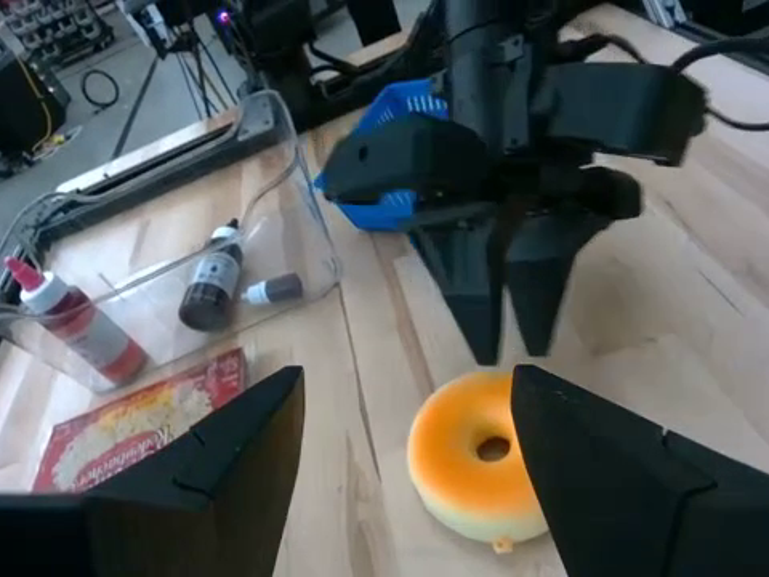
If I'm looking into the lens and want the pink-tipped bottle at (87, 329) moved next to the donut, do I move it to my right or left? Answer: left
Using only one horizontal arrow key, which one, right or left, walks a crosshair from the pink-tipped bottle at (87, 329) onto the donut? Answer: right
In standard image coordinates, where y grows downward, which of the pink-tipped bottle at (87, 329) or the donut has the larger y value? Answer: the donut
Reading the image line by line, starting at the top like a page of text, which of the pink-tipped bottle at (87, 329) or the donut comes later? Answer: the donut
